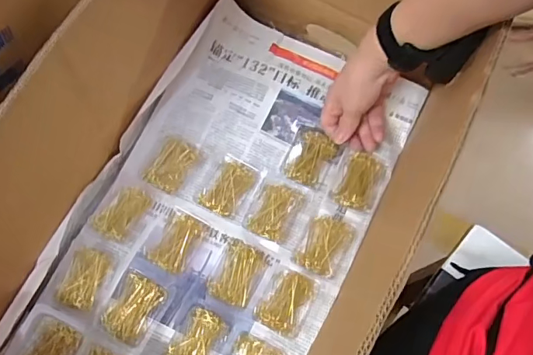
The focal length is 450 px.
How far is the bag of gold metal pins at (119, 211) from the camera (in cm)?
55.2
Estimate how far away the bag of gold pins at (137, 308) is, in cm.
51.2
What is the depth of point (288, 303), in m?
0.516
